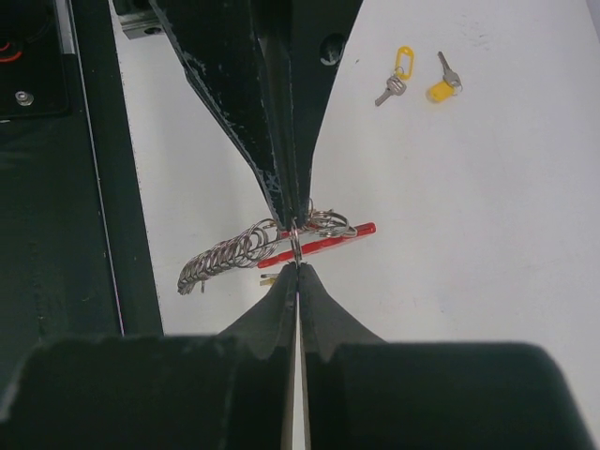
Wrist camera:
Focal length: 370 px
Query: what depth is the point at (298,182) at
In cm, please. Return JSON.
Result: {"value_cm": 13.9}
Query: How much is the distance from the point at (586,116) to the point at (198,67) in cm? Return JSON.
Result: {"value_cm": 64.0}
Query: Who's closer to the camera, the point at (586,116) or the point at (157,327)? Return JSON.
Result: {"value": "point at (157,327)"}
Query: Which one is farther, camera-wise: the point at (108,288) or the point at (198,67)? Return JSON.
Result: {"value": "point at (108,288)"}
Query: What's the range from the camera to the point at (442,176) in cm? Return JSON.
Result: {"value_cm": 45.4}
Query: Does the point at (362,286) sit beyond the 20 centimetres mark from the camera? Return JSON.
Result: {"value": true}
